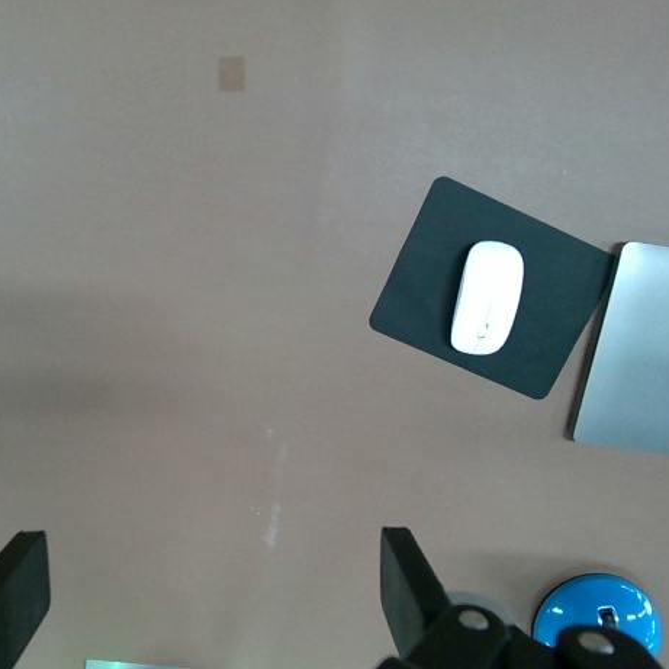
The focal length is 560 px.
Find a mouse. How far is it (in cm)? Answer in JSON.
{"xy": [495, 269], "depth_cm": 53.2}
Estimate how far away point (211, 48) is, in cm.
50.9
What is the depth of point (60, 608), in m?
0.622
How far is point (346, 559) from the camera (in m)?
0.618
